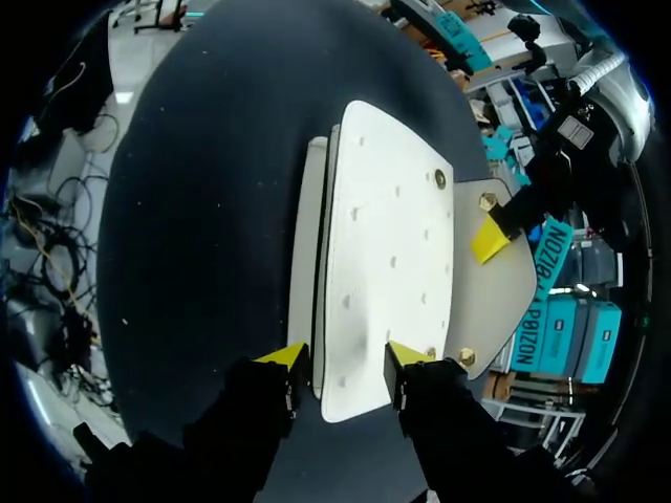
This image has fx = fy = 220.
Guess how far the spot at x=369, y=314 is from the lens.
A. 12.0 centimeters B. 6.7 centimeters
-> A.
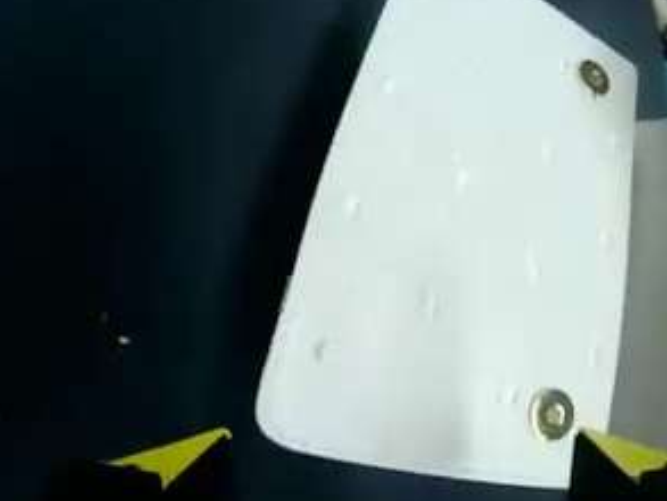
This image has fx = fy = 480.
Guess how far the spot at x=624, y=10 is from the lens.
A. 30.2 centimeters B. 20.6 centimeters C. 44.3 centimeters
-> C.
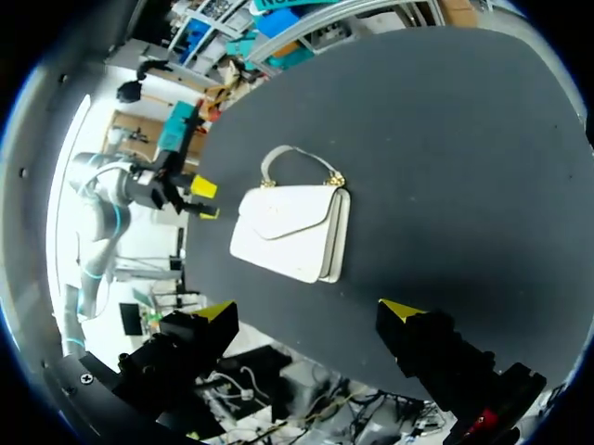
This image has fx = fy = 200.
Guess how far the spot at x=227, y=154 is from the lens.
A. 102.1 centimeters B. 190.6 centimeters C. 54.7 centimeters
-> C.
